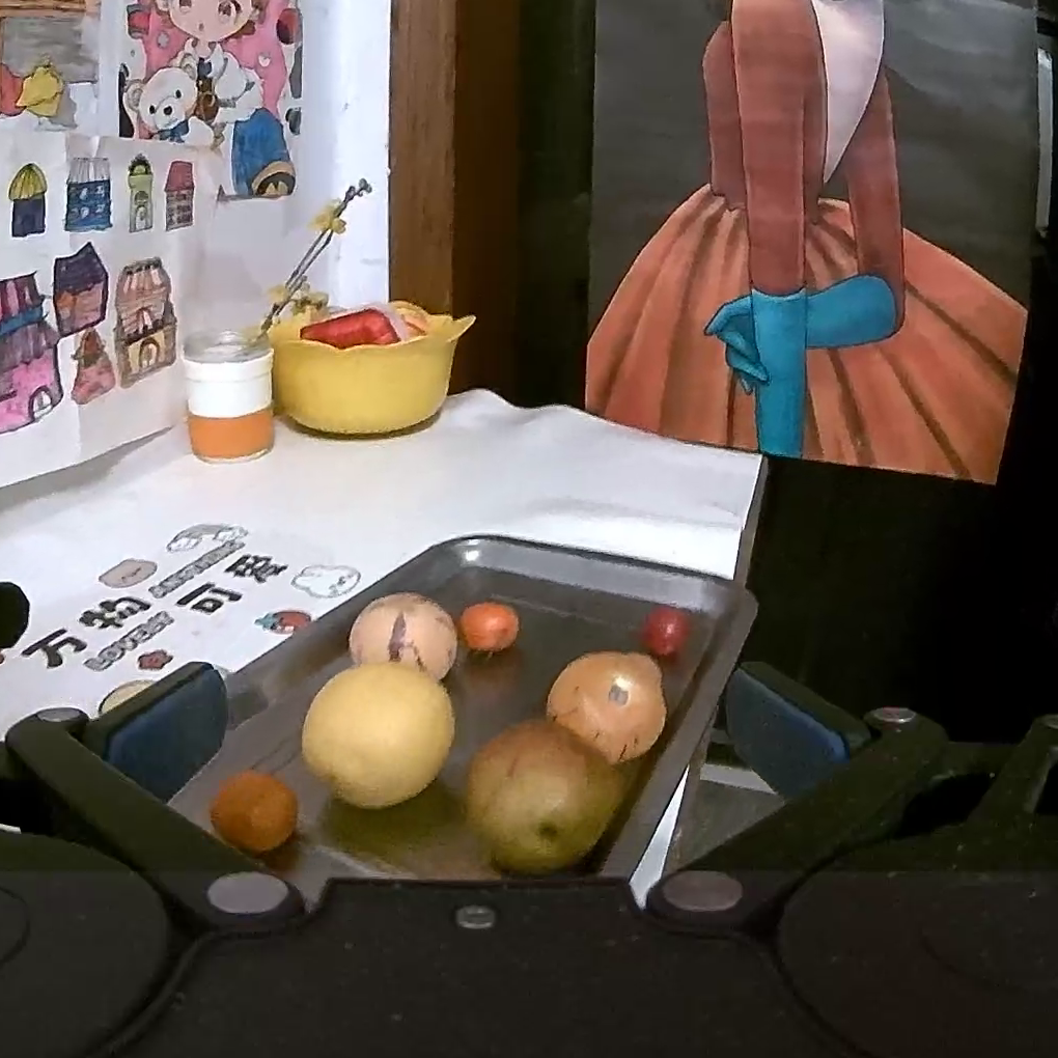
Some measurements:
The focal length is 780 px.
(1) Check whether the width of the pale round fruit seen at (378, 729) is under 3cm. Reply YES or NO.
Solution: NO
(2) which is nearer, the yellow bowl seen at (372, 388) or the pale round fruit seen at (378, 729)
Solution: The pale round fruit
(3) How far away does the metal tray seen at (580, 603) sit from the point where this was shot?
Solution: About 44.6cm
